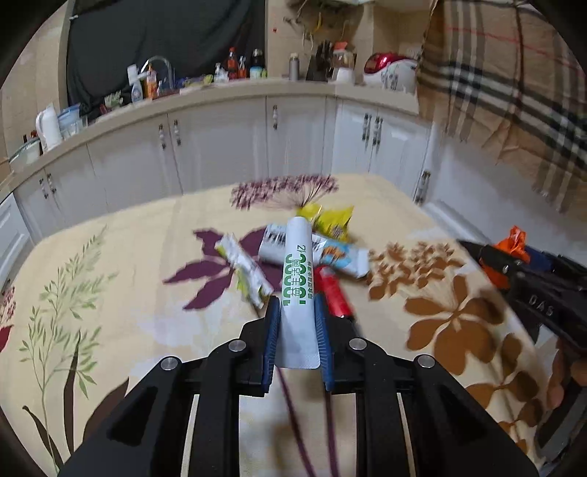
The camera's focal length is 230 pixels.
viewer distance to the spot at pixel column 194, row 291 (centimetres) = 18.8
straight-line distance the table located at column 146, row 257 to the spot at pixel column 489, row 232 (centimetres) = 71.4
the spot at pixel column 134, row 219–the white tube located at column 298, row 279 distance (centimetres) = 29.9
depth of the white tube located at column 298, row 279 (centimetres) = 12.4
